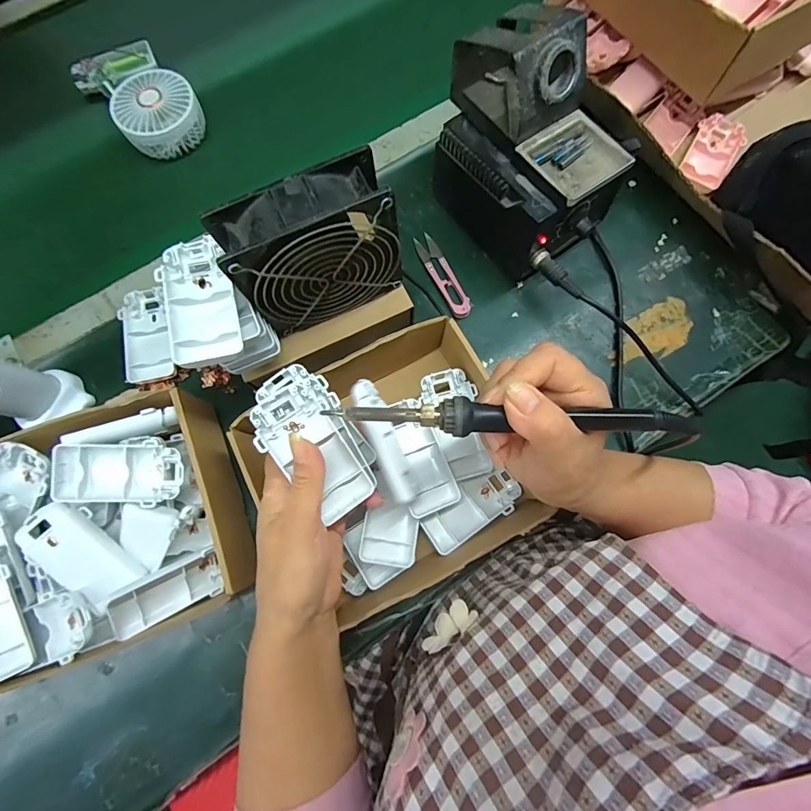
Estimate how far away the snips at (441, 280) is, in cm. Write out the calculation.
Edges: (416, 238), (463, 318)
Actual span across the line of sight ≈ 9.6 cm
Apparent span = √((463 − 416)² + (318 − 238)²) = 93 px
Focal length ≈ 410 px
Depth = focal length × actual span ÷ apparent span = 410 × 9.6 ÷ 93 = 42.3 cm
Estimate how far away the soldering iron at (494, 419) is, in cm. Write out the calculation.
Edges: (320, 414), (673, 414)
Actual span across the line of sight ≈ 19.7 cm
Apparent span = 673 − 320 = 353 px
Depth = focal length × actual span ÷ apparent span = 410 × 19.7 ÷ 353 = 22.9 cm
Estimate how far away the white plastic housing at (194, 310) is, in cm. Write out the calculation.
Edges: (186, 242), (212, 365)
Actual span across the line of sight ≈ 8.9 cm
Apparent span = √((212 − 186)² + (365 − 242)²) = 126 px
Depth = focal length × actual span ÷ apparent span = 410 × 8.9 ÷ 126 = 29.0 cm
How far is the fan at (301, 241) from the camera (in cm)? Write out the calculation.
Edges: (222, 270), (394, 196)
Actual span across the line of sight ≈ 14.2 cm
Apparent span = √((394 − 222)² + (270 − 196)²) = 187 px
Depth = focal length × actual span ÷ apparent span = 410 × 14.2 ÷ 187 = 31.1 cm
